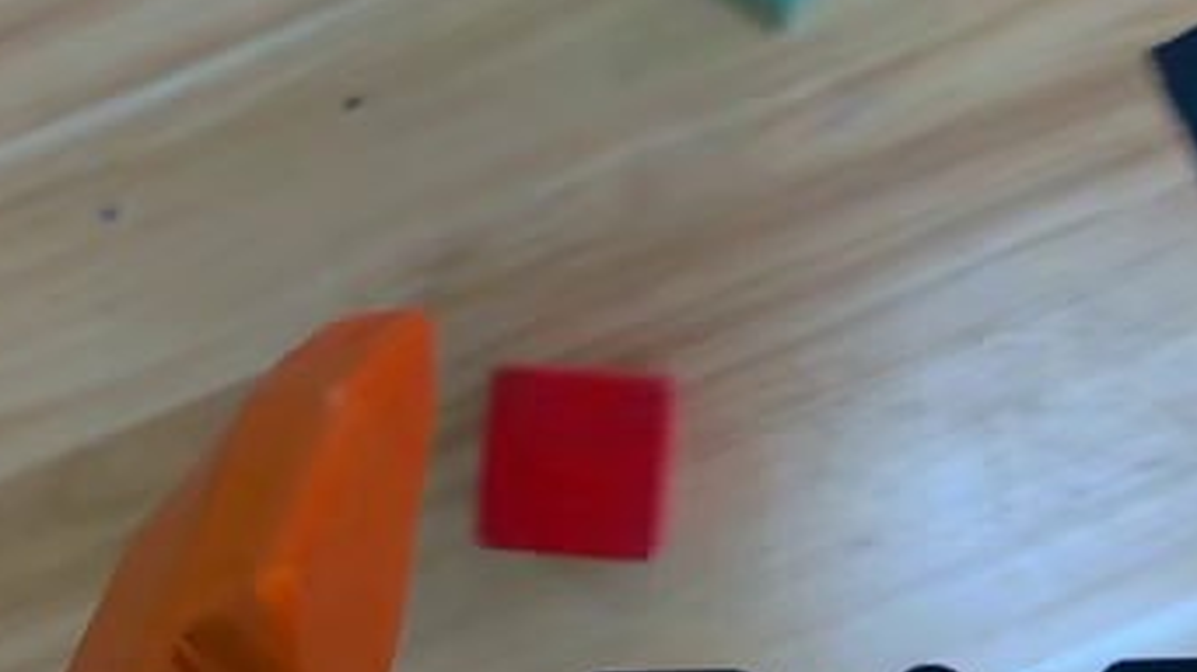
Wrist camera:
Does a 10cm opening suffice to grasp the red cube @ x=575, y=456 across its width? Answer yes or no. Yes.
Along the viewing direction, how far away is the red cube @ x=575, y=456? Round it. The distance from the camera to the red cube @ x=575, y=456 comes out to 31cm.
